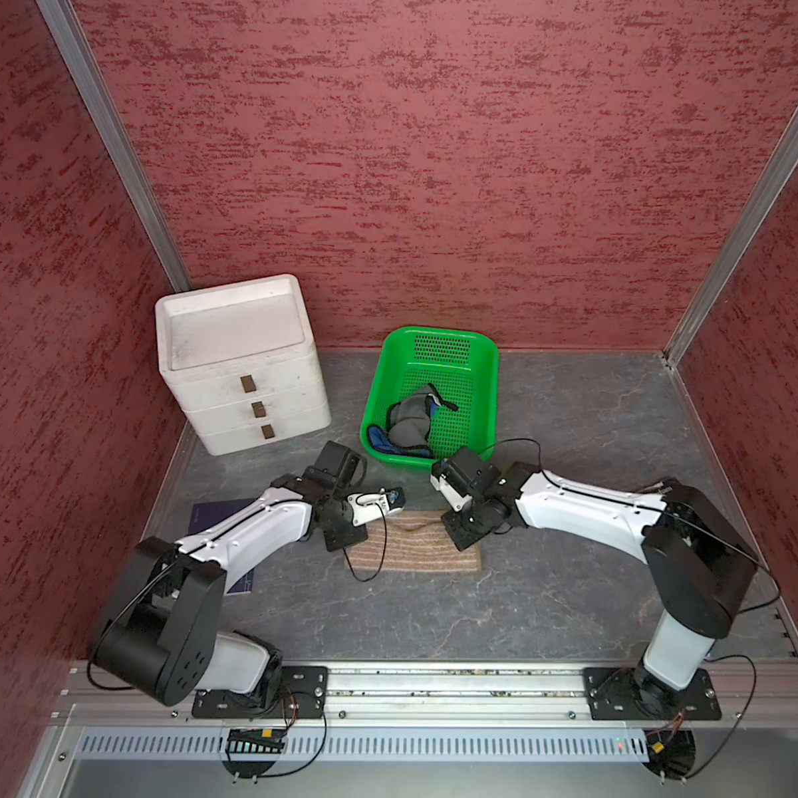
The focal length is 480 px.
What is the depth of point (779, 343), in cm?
91.4
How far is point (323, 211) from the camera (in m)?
0.969
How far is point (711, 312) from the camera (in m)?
1.124
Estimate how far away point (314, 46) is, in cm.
75.4
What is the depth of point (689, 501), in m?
0.497
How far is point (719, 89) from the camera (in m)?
0.804
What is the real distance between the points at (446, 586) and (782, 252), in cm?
88.6
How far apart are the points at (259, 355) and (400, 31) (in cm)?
57.1
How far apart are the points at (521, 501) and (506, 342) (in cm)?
70.6
